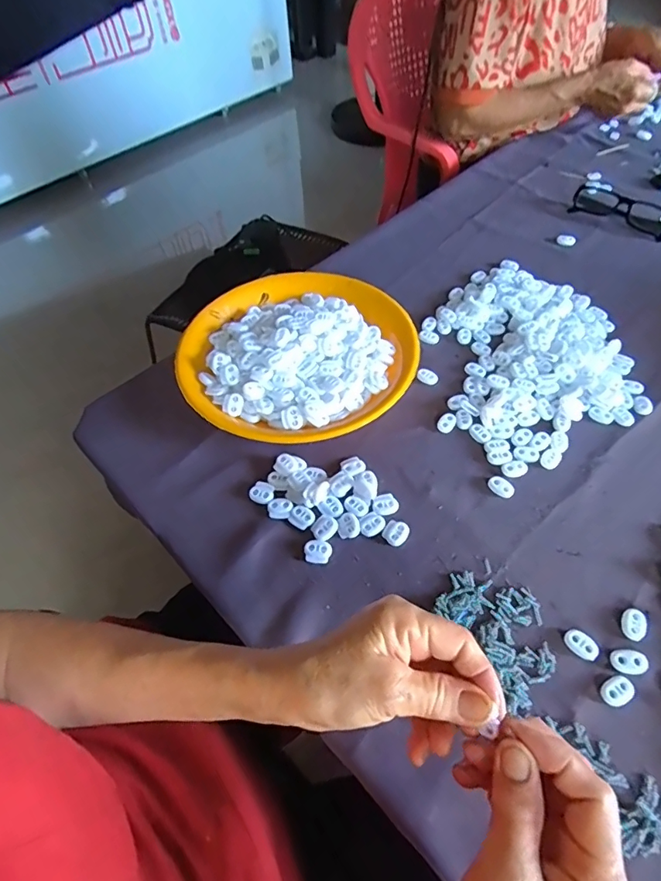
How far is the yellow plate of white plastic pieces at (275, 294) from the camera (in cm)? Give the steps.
Opposite edges: (175, 357), (420, 357)
True size ≈ 25.7 cm
Size in the image = 420 - 175 = 245 px
Focal length ≈ 480 px
Distance = focal length × true size / size in the image = 480 × 25.7 / 245 = 50.4 cm
